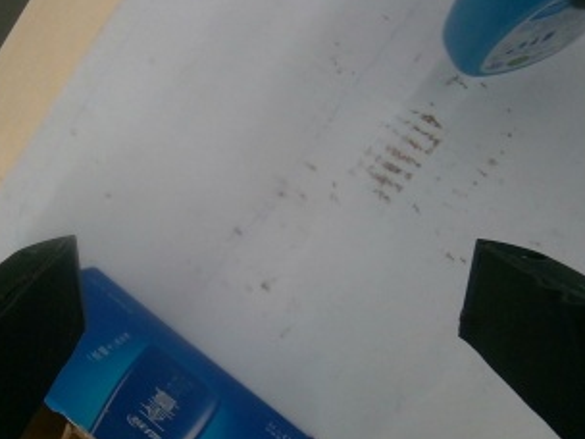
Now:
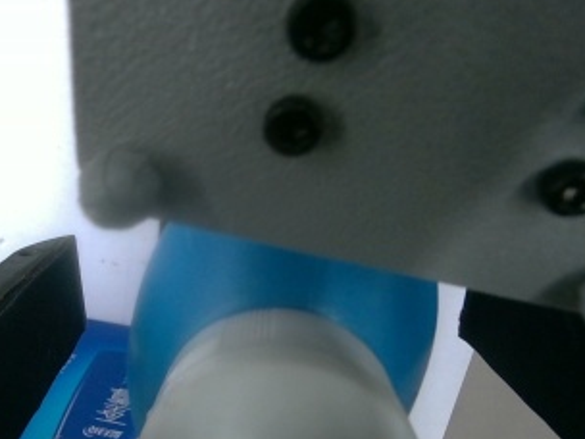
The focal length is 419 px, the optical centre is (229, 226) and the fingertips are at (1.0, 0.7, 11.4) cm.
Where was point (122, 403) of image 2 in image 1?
[163, 407]
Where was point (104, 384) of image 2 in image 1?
[151, 379]
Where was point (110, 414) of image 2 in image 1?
[152, 414]
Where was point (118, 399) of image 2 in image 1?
[160, 402]
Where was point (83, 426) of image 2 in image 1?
[128, 413]
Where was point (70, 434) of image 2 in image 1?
[116, 414]
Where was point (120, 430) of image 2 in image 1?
[158, 434]
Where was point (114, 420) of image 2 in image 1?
[155, 421]
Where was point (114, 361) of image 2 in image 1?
[162, 359]
